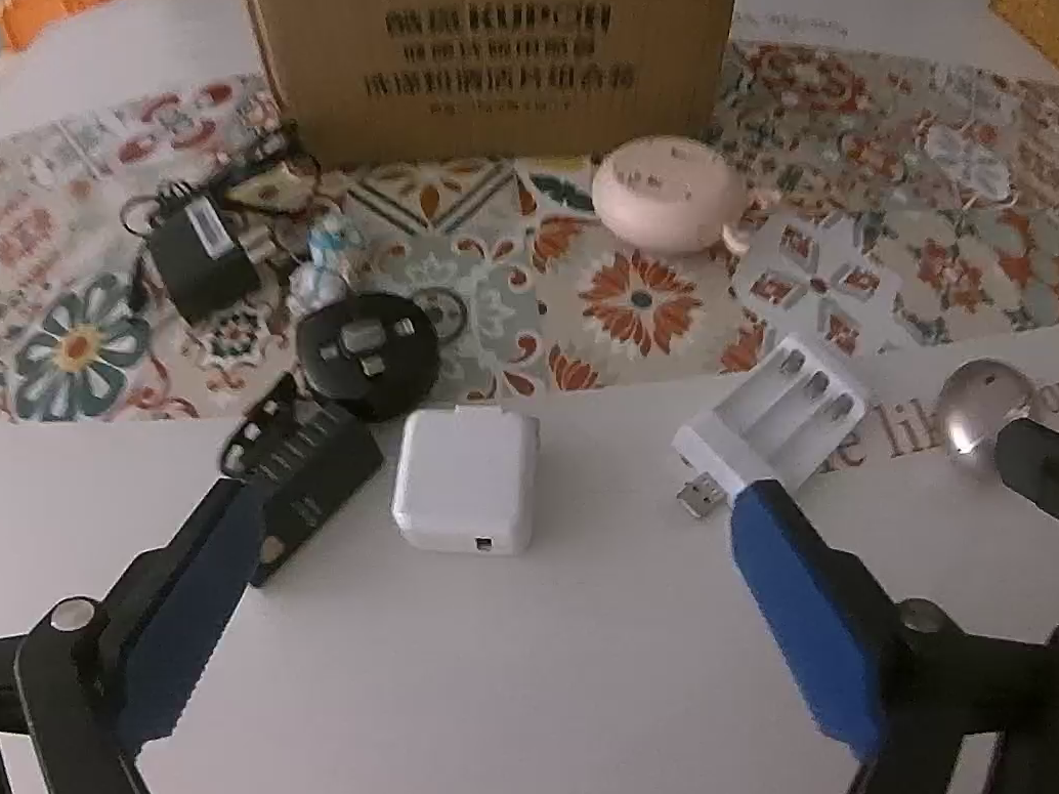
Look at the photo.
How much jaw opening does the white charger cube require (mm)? 43mm.
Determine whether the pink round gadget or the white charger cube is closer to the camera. The white charger cube.
